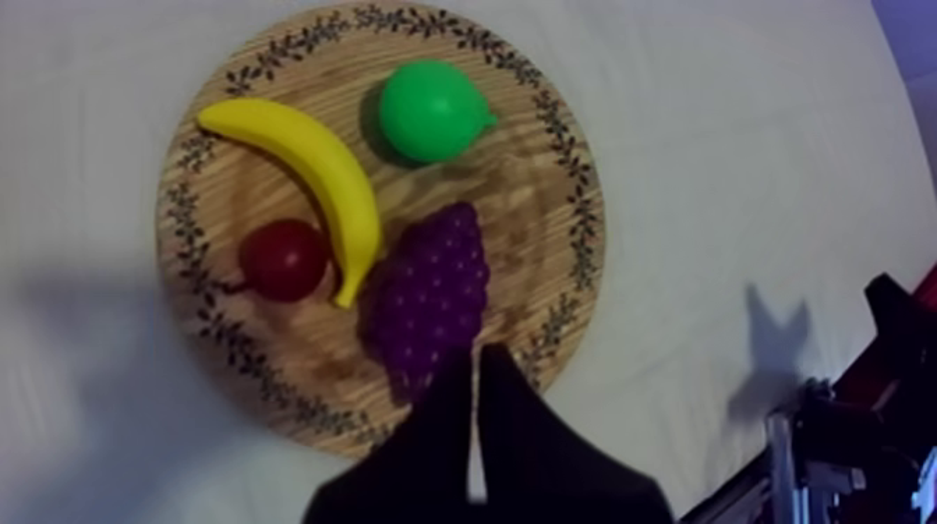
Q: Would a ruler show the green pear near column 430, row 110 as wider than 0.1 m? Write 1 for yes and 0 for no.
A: 0
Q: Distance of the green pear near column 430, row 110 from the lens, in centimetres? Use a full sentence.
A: The green pear near column 430, row 110 lies at roughly 33.7 cm from the camera.
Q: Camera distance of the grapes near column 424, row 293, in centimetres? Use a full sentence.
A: The grapes near column 424, row 293 sits 32.9 cm from the camera.
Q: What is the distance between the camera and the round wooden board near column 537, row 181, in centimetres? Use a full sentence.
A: The distance between the lens and the round wooden board near column 537, row 181 is 41.3 cm.
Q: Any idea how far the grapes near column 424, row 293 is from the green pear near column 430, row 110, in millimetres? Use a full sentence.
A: Going straight from the grapes near column 424, row 293 to the green pear near column 430, row 110 covers 117 mm.
